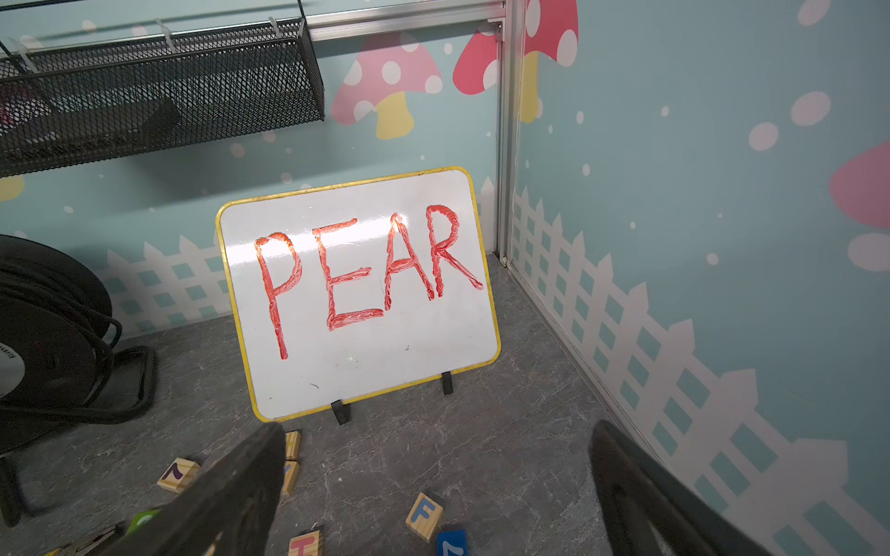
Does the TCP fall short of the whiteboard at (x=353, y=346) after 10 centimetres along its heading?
Yes
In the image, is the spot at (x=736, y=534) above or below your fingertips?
Below
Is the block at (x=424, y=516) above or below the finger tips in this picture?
Below
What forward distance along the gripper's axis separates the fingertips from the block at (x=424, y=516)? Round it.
Approximately 13 centimetres
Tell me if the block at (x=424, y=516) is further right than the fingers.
No
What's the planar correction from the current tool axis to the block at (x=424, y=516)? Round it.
Left 2 centimetres, then down 28 centimetres
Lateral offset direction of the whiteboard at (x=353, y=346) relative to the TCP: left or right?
Left
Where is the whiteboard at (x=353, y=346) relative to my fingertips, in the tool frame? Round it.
Left 12 centimetres, then down 20 centimetres, then forward 28 centimetres
